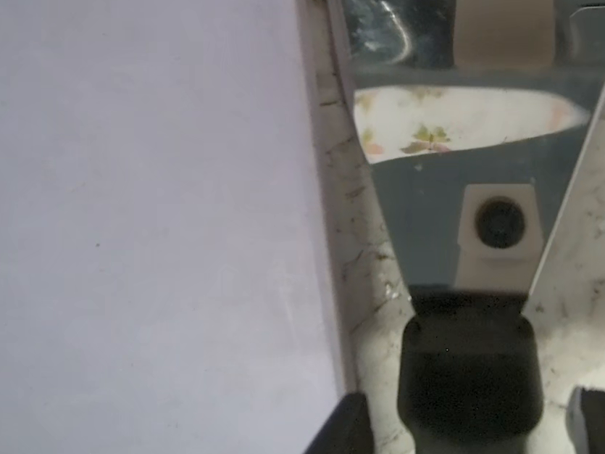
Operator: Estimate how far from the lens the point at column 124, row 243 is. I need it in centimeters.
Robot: Approximately 14 cm
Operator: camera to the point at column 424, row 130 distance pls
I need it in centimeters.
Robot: Approximately 9 cm
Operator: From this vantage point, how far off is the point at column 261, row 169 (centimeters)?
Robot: Approximately 12 cm
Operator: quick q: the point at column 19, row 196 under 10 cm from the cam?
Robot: No
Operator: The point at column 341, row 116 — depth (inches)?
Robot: Approximately 4 in
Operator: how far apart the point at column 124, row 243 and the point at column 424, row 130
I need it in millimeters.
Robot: Approximately 82 mm
